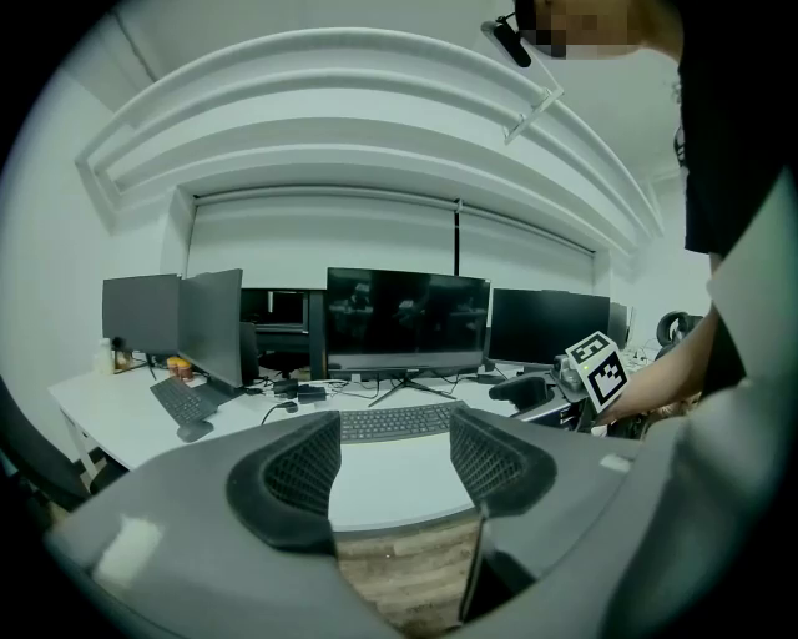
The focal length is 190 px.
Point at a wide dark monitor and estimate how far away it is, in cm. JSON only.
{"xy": [389, 320], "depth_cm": 64.9}
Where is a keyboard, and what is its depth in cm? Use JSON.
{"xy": [389, 424], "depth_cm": 49.5}
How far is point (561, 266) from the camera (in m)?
1.334
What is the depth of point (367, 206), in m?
1.009
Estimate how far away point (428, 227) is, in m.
1.089
